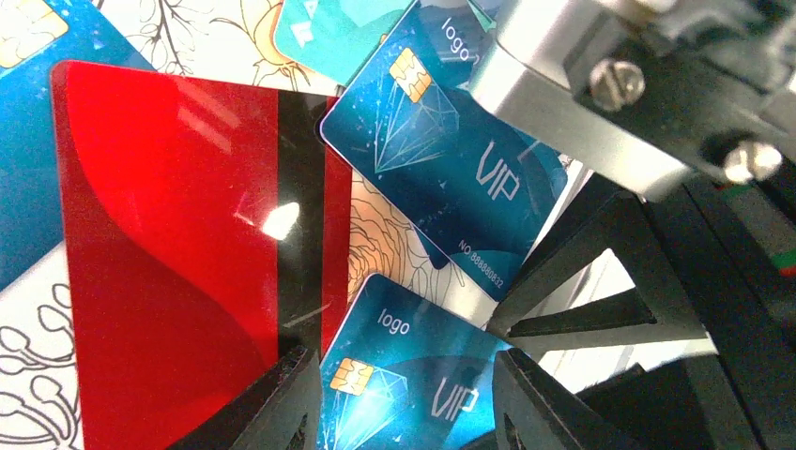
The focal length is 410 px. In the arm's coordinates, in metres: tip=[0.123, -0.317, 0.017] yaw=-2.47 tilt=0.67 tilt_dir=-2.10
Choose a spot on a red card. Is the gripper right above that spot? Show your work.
Red card: pixel (206, 183)
Spot straight below the gripper: (371, 343)
Error right in the image ~ -0.037 m
Error up in the image ~ 0.046 m
Image right, in the arm's axes = (cos(yaw), sin(yaw)) = (cos(-2.47), sin(-2.47)) = (-0.783, -0.622)
Image up, in the arm's axes = (-sin(yaw), cos(yaw)) = (0.622, -0.783)
Move = error right * image right + error up * image up = -0.037 * (-0.783, -0.622) + 0.046 * (0.622, -0.783) = (0.058, -0.013) m
Goal = tip + move = (0.123, -0.317) + (0.058, -0.013) = (0.181, -0.330) m
Length of the move = sqrt(0.058**2 + (-0.013)**2) = 0.059 m
Lined up (within 0.02 m)? 0.059 >= 0.02, so no
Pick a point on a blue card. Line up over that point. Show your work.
Blue card: pixel (468, 175)
Spot straight below the gripper: (371, 343)
Error right in the image ~ 0.034 m
Error up in the image ~ 0.042 m
Image right, in the arm's axes = (cos(yaw), sin(yaw)) = (cos(-2.47), sin(-2.47)) = (-0.783, -0.622)
Image up, in the arm's axes = (-sin(yaw), cos(yaw)) = (0.622, -0.783)
Move = error right * image right + error up * image up = 0.034 * (-0.783, -0.622) + 0.042 * (0.622, -0.783) = (0.000, -0.054) m
Goal = tip + move = (0.123, -0.317) + (0.000, -0.054) = (0.123, -0.371) m
Length of the move = sqrt(0.000**2 + (-0.054)**2) = 0.054 m
Lined up to begin with (within 0.02 m)? 0.054 >= 0.02, so no
